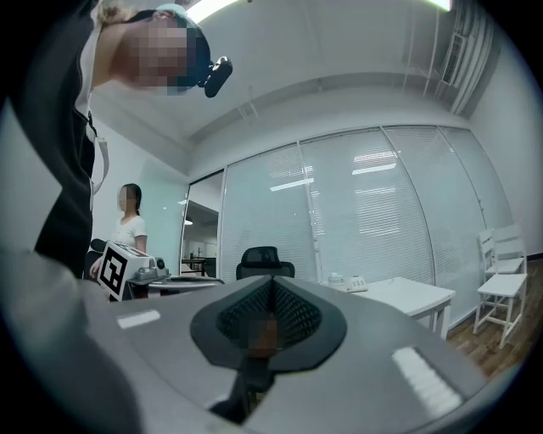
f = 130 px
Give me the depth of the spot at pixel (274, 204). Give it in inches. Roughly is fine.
53 in
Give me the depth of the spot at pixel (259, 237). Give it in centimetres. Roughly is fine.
131 cm
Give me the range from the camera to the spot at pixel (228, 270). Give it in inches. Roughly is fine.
52 in
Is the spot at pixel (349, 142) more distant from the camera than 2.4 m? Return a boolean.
false
